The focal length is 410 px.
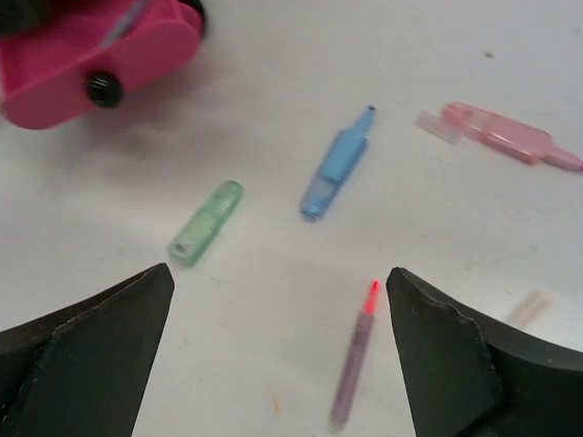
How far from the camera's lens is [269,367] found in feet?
0.99

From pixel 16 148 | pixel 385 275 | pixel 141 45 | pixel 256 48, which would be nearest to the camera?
pixel 385 275

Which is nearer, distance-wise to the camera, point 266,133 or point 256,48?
point 266,133

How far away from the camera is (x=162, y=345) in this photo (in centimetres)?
32.9

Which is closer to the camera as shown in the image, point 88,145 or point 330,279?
point 330,279

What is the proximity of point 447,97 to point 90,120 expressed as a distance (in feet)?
1.21

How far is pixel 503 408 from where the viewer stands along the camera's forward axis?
0.07 metres

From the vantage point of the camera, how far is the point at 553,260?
282 millimetres

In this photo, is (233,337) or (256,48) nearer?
(233,337)

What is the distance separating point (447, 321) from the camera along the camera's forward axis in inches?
3.70

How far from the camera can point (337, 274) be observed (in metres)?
0.32

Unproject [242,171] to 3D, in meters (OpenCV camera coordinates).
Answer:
(-0.045, -0.043, 0.375)

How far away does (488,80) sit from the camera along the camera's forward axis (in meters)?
0.35

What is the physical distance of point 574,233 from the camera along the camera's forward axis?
0.29 metres

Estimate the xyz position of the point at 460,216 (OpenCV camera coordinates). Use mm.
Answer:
(130, -2, 310)

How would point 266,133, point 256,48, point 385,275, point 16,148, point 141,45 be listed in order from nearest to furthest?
1. point 385,275
2. point 141,45
3. point 266,133
4. point 256,48
5. point 16,148

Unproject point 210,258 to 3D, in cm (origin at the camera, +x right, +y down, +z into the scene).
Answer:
(-6.9, 3.5, 34.9)

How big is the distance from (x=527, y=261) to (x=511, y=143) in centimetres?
9.2

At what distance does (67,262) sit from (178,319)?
0.14 meters

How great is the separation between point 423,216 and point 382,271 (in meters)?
0.06

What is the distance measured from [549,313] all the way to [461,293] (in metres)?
0.06

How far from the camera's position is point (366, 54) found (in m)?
0.39

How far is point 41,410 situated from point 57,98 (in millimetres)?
338
